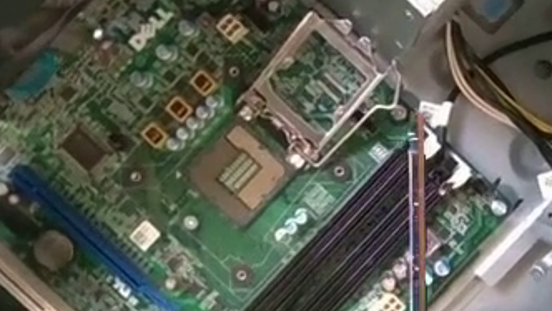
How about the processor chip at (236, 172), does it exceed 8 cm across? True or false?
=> False
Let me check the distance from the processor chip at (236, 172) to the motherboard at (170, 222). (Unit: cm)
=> My estimate is 4.4 cm.
